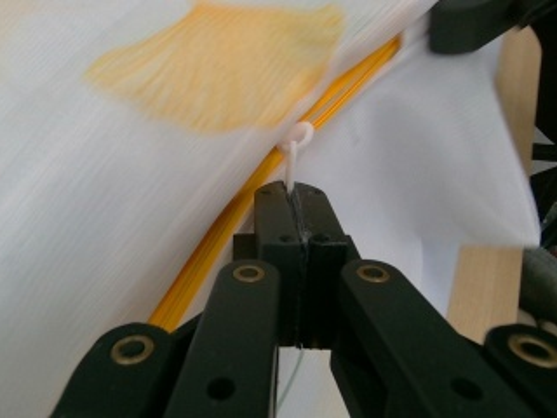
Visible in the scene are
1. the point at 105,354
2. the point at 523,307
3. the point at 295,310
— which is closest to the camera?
the point at 105,354

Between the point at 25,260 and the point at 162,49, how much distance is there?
0.076 m

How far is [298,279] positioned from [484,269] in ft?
0.567

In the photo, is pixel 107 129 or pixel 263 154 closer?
pixel 107 129

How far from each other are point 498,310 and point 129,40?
0.728 feet

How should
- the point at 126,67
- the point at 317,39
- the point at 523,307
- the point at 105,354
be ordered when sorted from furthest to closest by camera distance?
the point at 523,307, the point at 317,39, the point at 126,67, the point at 105,354

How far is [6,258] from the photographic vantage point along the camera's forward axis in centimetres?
9.6

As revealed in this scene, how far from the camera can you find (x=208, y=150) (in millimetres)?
111

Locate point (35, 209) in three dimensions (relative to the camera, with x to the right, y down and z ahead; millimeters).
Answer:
(-69, 0, 101)

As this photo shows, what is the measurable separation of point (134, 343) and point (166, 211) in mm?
46

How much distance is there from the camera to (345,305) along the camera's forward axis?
0.236ft

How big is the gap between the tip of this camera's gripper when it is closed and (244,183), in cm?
2.2

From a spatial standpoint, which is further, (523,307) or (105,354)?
(523,307)

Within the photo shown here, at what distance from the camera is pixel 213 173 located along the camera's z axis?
110mm

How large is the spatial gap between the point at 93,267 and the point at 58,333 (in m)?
0.021

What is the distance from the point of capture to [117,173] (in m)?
0.095

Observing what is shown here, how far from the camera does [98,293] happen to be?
91 millimetres

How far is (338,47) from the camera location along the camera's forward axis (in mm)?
152

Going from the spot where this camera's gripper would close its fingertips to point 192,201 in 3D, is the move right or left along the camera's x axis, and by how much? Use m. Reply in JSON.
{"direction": "left", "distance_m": 0.025}

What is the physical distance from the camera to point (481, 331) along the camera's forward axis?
0.664ft

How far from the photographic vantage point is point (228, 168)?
0.115m

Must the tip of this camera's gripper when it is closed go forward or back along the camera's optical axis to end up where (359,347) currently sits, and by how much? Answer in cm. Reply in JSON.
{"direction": "back", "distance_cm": 4.0}

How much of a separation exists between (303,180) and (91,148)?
7.7 cm

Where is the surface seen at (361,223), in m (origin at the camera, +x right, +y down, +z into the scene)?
(0.034, 0.006, 0.160)

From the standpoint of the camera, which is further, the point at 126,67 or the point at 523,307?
the point at 523,307

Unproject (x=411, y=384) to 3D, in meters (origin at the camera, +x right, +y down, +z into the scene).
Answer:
(0.017, 0.023, 0.050)

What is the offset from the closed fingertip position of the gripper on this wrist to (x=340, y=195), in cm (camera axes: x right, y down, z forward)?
(2.4, -0.7, 4.6)
